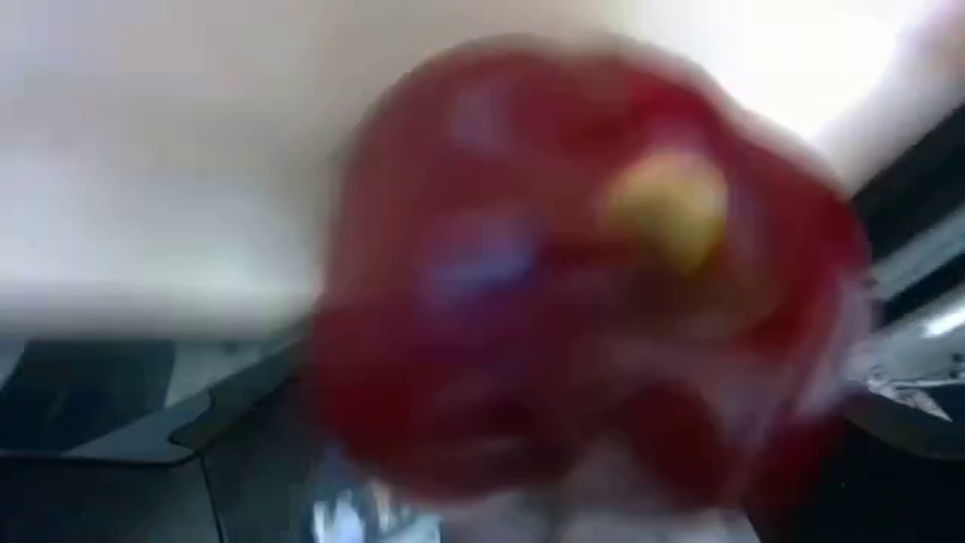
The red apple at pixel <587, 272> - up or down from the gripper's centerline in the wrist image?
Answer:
up
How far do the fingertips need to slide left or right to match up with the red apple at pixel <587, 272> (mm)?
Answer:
right by 8 mm
